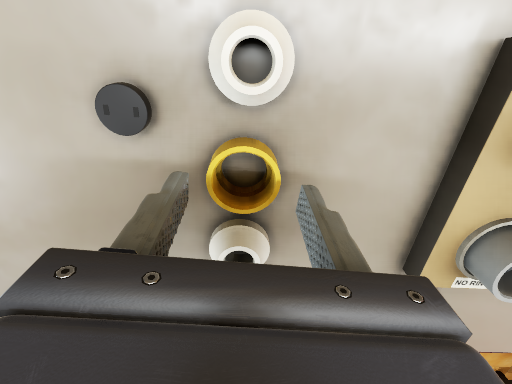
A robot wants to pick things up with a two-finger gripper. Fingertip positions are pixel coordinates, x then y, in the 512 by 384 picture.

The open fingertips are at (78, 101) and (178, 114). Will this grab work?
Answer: Yes

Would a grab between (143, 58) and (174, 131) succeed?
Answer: No

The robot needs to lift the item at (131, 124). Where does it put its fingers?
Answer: [[103, 64], [151, 143]]

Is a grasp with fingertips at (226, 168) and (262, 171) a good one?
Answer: No

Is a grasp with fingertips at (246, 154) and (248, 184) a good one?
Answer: No

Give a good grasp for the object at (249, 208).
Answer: [[194, 168], [293, 171]]

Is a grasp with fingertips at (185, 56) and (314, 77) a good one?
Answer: Yes

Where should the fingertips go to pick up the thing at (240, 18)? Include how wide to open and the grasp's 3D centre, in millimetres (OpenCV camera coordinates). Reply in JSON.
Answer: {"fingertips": [[204, 95], [305, 23]], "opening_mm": 72, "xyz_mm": [-2, -79, 161]}

